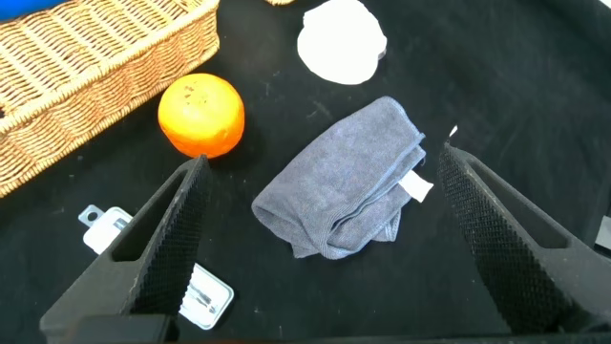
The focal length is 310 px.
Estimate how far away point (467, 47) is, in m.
0.440
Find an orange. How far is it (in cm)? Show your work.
Pixel: (200, 105)
Edge pixels: (158, 115), (243, 115)
Size in pixels = 243 - 158 = 85 px
Physical size ≈ 6.7 cm
Depth = focal length × physical size / size in pixels = 310 × 6.7 / 85 = 24.4 cm
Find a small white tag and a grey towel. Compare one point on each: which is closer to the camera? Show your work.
Small white tag: pixel (412, 182), depth ≈ 30.7 cm
Grey towel: pixel (327, 205), depth ≈ 26.3 cm
Compare the depths: 26.3 < 30.7
Closer to the camera: grey towel
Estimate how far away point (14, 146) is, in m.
0.225
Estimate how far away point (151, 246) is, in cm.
8.0
